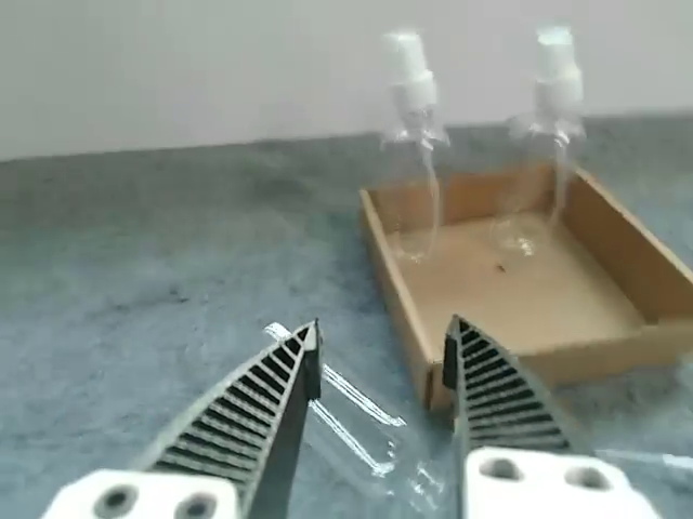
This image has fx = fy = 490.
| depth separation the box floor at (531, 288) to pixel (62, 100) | 12.2 cm |
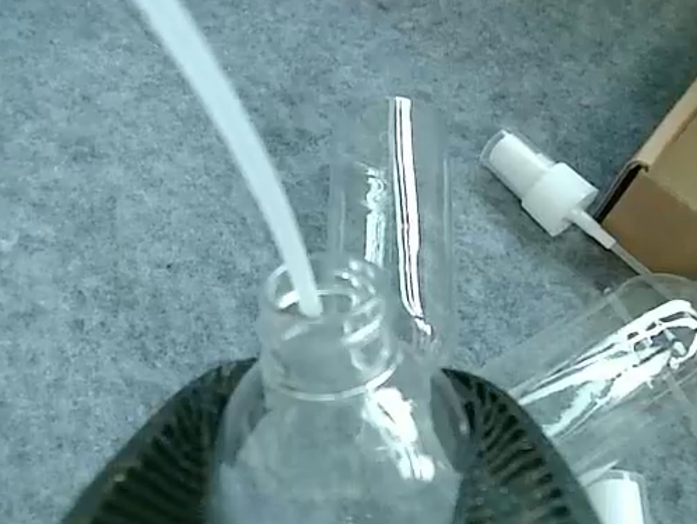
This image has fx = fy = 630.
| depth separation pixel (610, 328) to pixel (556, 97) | 8.1 cm |
